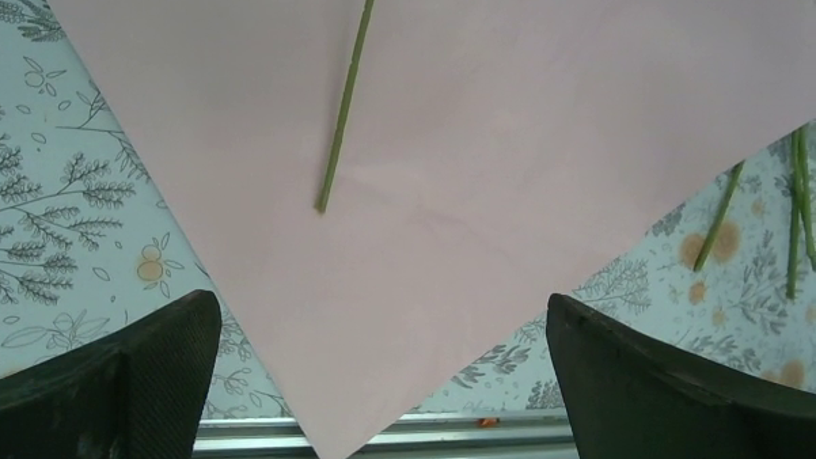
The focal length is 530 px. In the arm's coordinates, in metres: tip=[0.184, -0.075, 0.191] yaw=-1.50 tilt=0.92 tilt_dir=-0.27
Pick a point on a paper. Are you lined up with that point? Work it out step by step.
Paper: at (569, 65)
Where the gripper would land if lowered straight down: (261, 261)
Error right in the image ≈ 0.223 m
Error up in the image ≈ 0.139 m
Image right, in the arm's axes = (cos(yaw), sin(yaw)) = (cos(-1.50), sin(-1.50)) = (0.071, -0.997)
Image up, in the arm's axes = (-sin(yaw), cos(yaw)) = (0.997, 0.071)
Move = error right · image right + error up · image up = 0.223 · (0.071, -0.997) + 0.139 · (0.997, 0.071) = (0.154, -0.212) m
New position = tip + move = (0.184, -0.075) + (0.154, -0.212) = (0.338, -0.287) m
Length of the move = √(0.154² + (-0.212)²) = 0.262 m
Lined up (within 0.02 m)? 0.262 ≥ 0.02, so no
